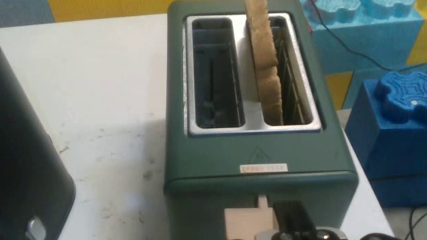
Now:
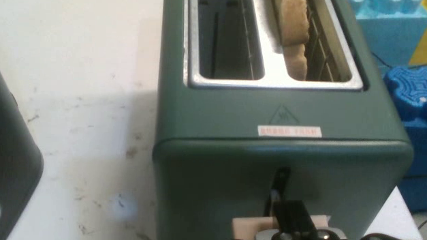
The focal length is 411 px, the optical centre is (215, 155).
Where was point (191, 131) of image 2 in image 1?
[191, 172]
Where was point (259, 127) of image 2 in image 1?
[241, 166]
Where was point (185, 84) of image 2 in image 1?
[185, 133]
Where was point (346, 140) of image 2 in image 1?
[306, 172]
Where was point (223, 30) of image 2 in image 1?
[217, 72]
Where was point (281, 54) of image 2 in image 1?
[259, 103]
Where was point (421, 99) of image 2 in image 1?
[412, 102]
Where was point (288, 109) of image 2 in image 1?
[263, 150]
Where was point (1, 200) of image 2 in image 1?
[45, 223]
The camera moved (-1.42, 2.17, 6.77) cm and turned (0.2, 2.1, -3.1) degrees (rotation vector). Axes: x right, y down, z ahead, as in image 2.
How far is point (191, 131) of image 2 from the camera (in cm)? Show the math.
Match in image 1: (191, 172)
Lens distortion: small
With the camera's turn undone = (191, 172) rotated by (-0.2, -2.1, 3.1) degrees = (175, 172)
Disparity in y = 172 - 131 = 41 px
Pixels from centre = 172 - 155 = 17 px
Depth = (focal length * move down - pixels from centre * move ahead) / disparity = (411 * 2.17 - 17 * 6.77) / 41 = (891.87 - 115.09) / 41 = 776.78 / 41 = 18.9 cm
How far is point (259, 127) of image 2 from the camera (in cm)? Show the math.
Match in image 1: (241, 166)
Lens distortion: small
With the camera's turn undone = (241, 166) rotated by (-0.2, -2.1, 3.1) degrees = (225, 168)
Disparity in y = 168 - 127 = 41 px
Pixels from centre = 168 - 155 = 13 px
Depth = (focal length * move down - pixels from centre * move ahead) / disparity = (411 * 2.17 - 13 * 6.77) / 41 = (891.87 - 88.01) / 41 = 803.86 / 41 = 19.6 cm
